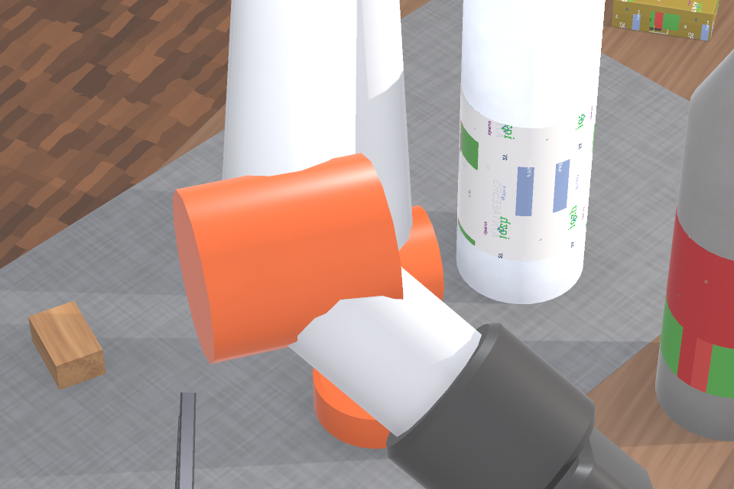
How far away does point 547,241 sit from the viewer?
1409mm

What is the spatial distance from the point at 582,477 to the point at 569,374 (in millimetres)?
680

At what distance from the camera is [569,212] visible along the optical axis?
1402 mm

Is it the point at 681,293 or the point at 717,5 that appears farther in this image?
the point at 717,5

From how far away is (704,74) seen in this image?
1628 mm

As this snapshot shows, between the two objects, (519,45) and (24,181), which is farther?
(24,181)

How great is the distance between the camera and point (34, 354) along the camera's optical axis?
141.4 centimetres

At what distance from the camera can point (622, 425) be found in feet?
4.47

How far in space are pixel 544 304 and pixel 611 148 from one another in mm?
173

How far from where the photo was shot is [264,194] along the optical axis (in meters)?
0.73

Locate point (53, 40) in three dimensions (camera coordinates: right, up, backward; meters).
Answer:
(-0.415, 0.271, -2.822)

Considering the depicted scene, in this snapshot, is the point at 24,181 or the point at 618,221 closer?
the point at 618,221

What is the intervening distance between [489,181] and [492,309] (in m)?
0.10

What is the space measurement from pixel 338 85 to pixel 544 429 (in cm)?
14.6

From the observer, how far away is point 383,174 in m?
1.23

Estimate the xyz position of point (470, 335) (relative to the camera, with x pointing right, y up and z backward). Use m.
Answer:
(0.036, -0.032, -0.744)

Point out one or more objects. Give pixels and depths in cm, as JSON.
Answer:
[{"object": "block", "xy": [66, 344], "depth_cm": 138.9}]

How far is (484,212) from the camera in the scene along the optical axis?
1.40 meters
